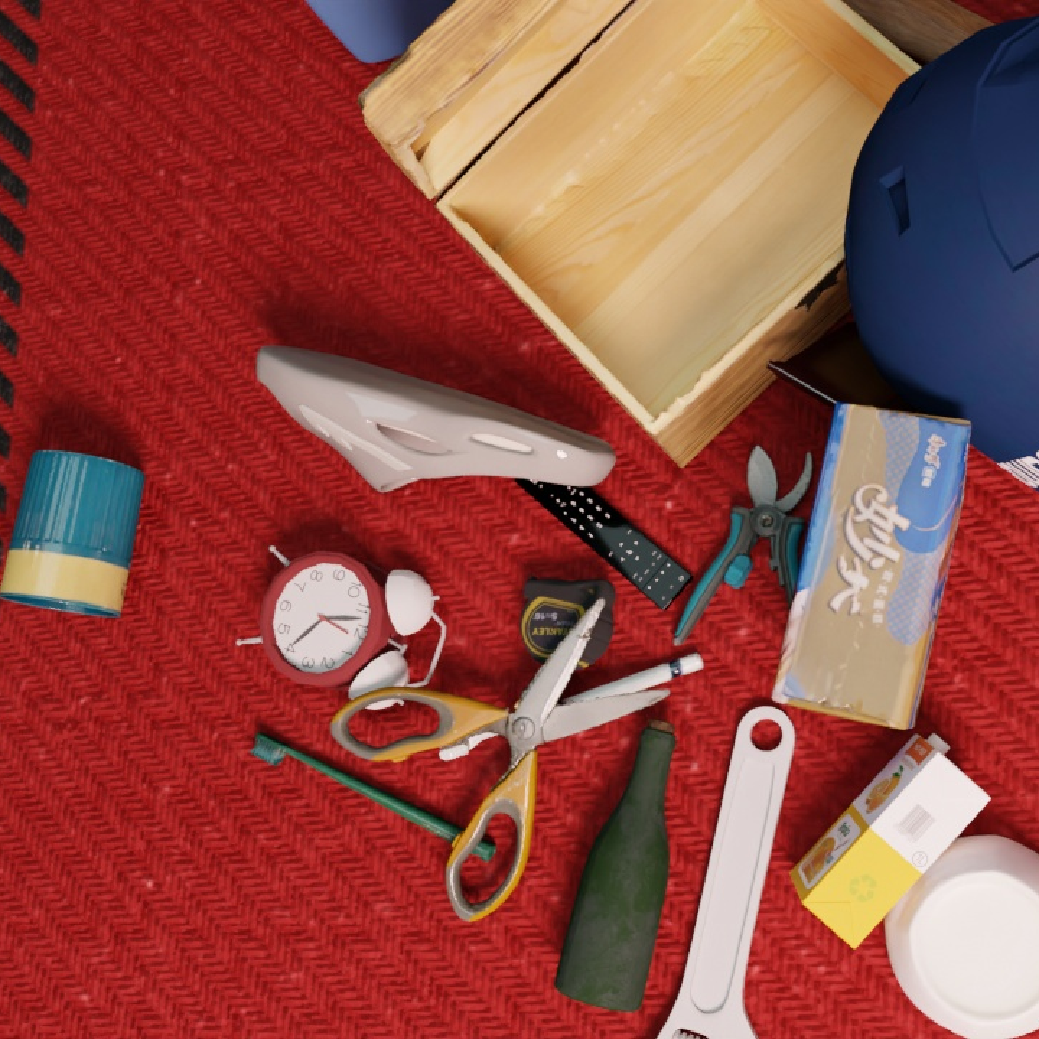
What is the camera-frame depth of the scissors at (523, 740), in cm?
84.5
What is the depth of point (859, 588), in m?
0.701
